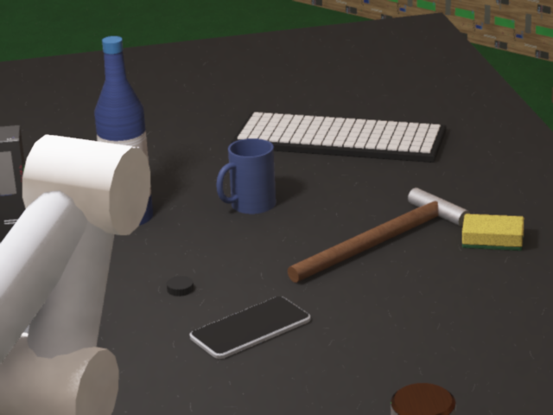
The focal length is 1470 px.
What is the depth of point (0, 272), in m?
1.612
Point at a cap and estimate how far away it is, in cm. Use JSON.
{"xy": [180, 286], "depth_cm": 212.4}
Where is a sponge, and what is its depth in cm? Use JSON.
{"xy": [492, 232], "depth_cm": 219.5}
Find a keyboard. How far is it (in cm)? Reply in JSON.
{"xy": [345, 136], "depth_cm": 255.4}
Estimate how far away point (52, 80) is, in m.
2.882
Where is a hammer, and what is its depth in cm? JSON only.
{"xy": [381, 233], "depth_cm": 222.3}
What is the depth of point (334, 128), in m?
2.583
